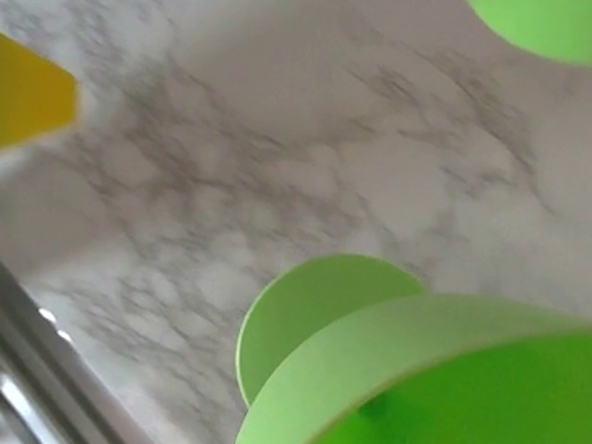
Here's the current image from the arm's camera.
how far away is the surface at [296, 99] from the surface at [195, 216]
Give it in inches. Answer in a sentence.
Measured in 3D, the distance from the surface at [195, 216] to the surface at [296, 99] is 3.2 in.
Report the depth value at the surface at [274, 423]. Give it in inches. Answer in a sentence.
The camera is separated from the surface at [274, 423] by 3.6 in.
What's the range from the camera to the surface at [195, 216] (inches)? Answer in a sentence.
From where the picture was taken, the surface at [195, 216] is about 13.7 in away.
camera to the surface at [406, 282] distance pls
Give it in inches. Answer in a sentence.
In this image, the depth of the surface at [406, 282] is roughly 9.2 in.
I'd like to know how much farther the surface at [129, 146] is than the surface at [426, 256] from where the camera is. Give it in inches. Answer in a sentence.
Seen from the camera, the surface at [129, 146] lies further off than the surface at [426, 256] by about 2.2 in.
